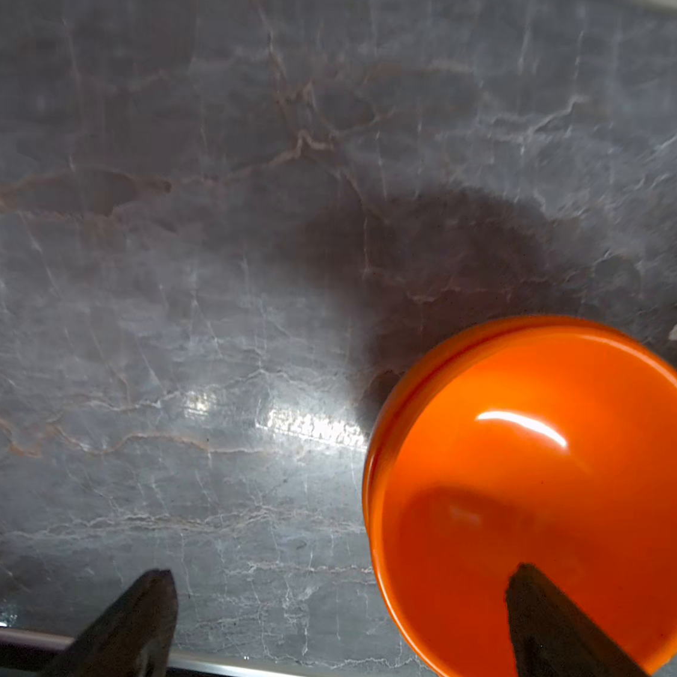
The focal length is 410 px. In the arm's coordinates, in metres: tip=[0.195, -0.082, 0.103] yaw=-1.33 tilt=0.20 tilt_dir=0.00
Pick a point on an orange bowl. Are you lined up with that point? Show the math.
Orange bowl: pixel (546, 453)
Where the gripper would land: (330, 413)
Offset right in the picture ≈ 0.085 m
Offset up in the picture ≈ -0.004 m
Picture right, in the arm's axes = (cos(yaw), sin(yaw)) = (cos(-1.33), sin(-1.33)) = (0.238, -0.971)
Picture up, in the arm's axes = (-sin(yaw), cos(yaw)) = (0.971, 0.238)
Move = offset right × picture right + offset up × picture up = 0.085 × (0.238, -0.971) + (-0.004) × (0.971, 0.238) = (0.016, -0.083) m
New position = tip + move = (0.195, -0.082) + (0.016, -0.083) = (0.211, -0.165) m
Length of the move = √(0.016² + (-0.083)²) = 0.085 m
Lined up (within 0.02 m)? 0.085 ≥ 0.02, so no
